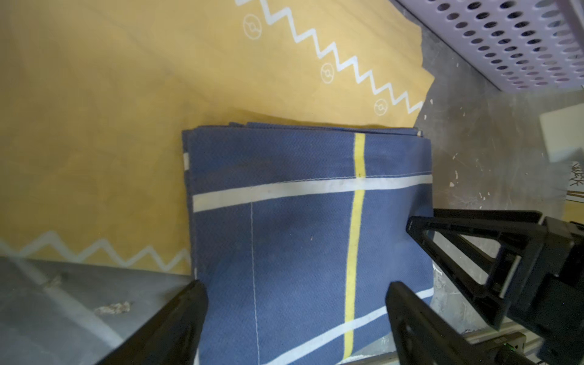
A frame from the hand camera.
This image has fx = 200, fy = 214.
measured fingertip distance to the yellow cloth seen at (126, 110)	11.2 cm.
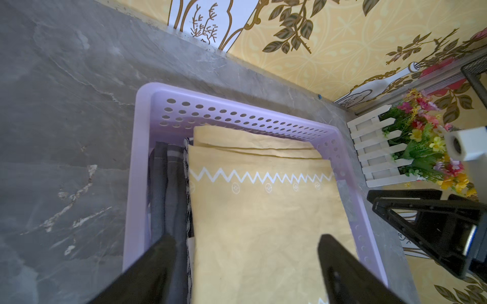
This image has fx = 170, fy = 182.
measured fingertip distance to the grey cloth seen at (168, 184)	12.4 cm.
